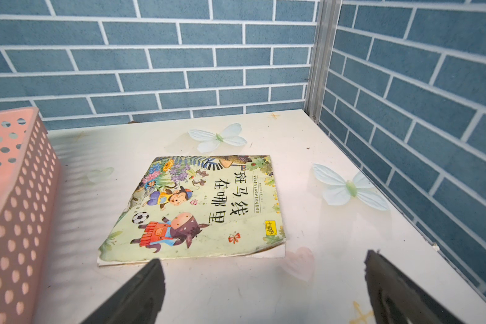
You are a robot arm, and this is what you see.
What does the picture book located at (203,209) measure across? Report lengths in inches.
It's about 7.4 in across.
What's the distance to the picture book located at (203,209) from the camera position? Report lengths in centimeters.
Looks like 25.5 cm.
